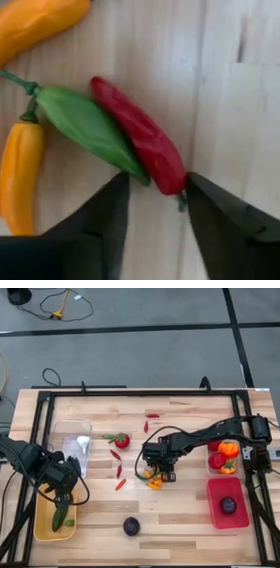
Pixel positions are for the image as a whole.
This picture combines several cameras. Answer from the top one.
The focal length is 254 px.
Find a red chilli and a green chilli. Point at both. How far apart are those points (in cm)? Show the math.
Red chilli: pixel (141, 140), depth ≈ 8.7 cm
Green chilli: pixel (88, 128), depth ≈ 8.1 cm
Gap across the image ≈ 1.8 cm
Depth gap = 8.7 - 8.1 = 0.6 cm
Distance = √(gap across the image² + depth gap²) = √(1.8² + 0.6²) = 1.9 cm
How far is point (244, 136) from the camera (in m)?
0.099
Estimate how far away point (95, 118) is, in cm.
8.3
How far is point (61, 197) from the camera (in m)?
0.091
